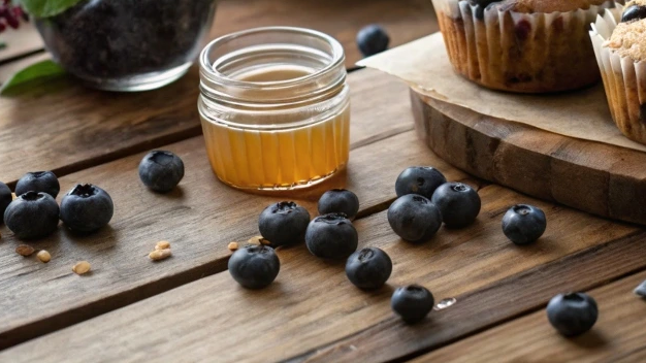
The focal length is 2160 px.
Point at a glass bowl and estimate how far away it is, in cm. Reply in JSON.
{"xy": [124, 28], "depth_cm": 86.5}
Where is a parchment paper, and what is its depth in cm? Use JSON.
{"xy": [600, 125], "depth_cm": 82.5}
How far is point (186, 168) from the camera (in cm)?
83.3
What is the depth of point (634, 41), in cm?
80.6
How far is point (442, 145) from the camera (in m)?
0.837
